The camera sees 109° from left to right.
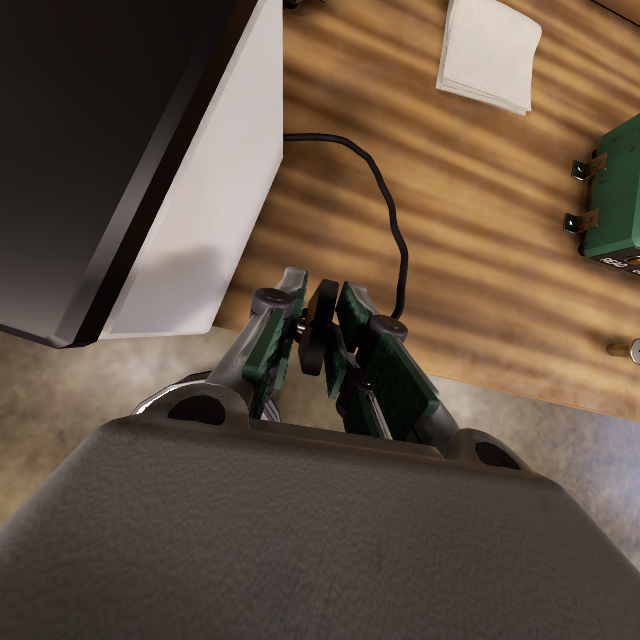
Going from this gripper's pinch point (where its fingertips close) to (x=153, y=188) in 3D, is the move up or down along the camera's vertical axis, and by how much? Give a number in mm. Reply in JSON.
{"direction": "up", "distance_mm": 62}

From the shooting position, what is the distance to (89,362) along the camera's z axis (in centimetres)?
100.8

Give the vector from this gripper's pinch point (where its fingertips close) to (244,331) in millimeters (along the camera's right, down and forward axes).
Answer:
(-21, 0, -59)

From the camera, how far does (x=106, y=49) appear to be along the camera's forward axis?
9.4cm

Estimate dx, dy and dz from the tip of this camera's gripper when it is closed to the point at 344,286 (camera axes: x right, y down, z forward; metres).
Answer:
(0.016, -0.023, 0.002)

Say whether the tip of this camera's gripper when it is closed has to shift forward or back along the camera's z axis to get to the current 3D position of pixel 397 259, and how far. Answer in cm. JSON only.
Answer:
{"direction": "forward", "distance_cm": 17.6}

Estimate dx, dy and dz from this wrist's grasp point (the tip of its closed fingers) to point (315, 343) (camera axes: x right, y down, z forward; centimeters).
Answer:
(0.0, 0.8, -1.9)

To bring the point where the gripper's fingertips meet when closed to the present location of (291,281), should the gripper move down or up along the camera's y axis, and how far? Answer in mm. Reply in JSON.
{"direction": "up", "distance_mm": 22}

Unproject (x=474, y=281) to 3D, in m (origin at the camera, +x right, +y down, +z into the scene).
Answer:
(0.219, -0.054, 0.322)

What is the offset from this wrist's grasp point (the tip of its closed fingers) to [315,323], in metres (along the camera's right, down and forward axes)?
(0.000, -0.002, -0.012)

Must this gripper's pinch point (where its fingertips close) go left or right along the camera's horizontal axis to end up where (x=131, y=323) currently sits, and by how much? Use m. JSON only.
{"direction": "left", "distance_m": 0.101}

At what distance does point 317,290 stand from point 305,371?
4.3cm

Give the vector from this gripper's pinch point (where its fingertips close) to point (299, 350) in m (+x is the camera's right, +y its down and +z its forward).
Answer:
(-0.011, 0.016, 0.018)

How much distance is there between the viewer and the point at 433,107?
1.062 ft

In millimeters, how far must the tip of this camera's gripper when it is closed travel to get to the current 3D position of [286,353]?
28

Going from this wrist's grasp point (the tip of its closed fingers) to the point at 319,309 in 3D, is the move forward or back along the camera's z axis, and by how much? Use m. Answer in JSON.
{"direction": "back", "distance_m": 0.018}

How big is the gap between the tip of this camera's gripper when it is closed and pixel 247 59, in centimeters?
16.4

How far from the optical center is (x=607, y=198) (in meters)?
0.32

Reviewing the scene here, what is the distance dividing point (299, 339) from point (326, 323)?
0.05 metres
